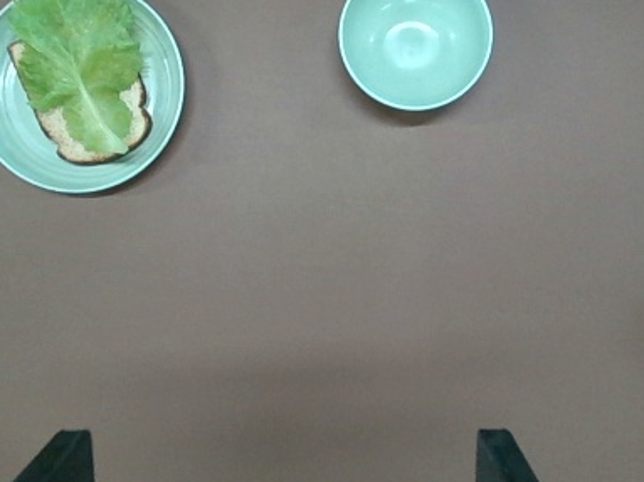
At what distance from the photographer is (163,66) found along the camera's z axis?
23.90 inches

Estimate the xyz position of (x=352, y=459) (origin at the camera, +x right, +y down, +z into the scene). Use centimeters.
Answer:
(2.9, 20.6, 63.0)

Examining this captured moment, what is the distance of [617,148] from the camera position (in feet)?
2.009

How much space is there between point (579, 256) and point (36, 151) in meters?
0.522

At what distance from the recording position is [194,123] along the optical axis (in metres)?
0.618

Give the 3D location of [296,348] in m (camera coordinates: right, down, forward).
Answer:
(-0.024, 0.101, 0.626)

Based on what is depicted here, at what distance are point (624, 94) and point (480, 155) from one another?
151 mm

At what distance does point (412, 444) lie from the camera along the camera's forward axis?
24.74 inches

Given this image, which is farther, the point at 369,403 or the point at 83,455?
the point at 369,403

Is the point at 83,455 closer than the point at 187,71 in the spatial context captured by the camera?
Yes

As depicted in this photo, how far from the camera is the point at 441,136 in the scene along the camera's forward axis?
0.615 m

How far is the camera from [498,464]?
134 mm

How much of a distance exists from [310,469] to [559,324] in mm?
273

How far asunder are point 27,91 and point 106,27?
95 millimetres

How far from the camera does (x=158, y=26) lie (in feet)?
1.939

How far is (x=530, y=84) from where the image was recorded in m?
0.611

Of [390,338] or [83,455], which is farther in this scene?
[390,338]

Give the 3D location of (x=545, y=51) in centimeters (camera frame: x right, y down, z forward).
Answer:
(21.4, -18.2, 60.9)

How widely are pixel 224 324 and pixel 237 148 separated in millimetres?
168

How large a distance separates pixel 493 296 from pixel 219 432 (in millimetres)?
290

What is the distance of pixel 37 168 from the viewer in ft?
1.988
